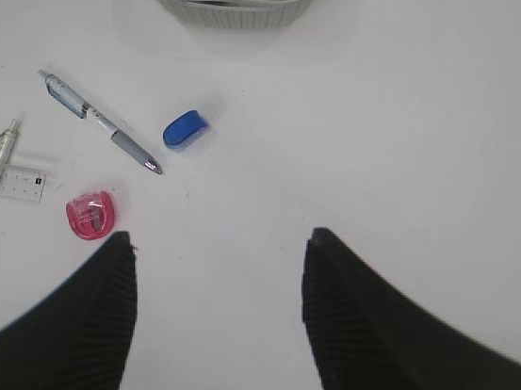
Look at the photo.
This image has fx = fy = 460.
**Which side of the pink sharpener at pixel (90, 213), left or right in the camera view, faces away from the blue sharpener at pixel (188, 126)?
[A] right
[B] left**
B

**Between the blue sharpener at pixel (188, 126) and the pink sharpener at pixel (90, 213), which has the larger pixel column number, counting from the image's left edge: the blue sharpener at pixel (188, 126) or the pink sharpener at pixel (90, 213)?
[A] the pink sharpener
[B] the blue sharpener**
B

